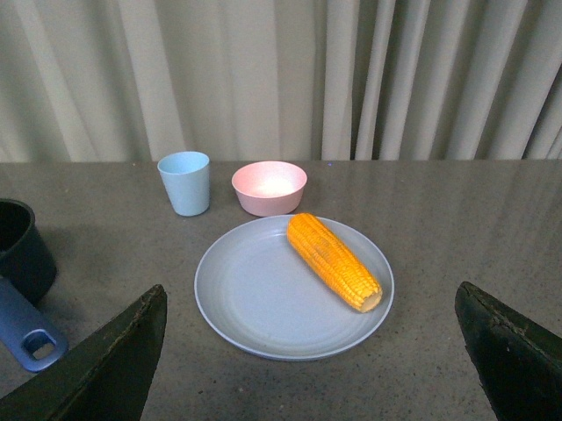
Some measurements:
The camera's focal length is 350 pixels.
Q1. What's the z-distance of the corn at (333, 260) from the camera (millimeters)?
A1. 394 millimeters.

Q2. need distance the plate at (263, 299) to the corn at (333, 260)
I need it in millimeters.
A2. 92 millimeters.

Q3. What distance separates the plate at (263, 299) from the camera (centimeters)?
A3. 40.5 centimeters.

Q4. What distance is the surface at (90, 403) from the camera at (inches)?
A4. 2.6 inches.

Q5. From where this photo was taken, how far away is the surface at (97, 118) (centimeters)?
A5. 69.1 centimeters.

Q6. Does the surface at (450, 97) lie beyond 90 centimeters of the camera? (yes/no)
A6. No.

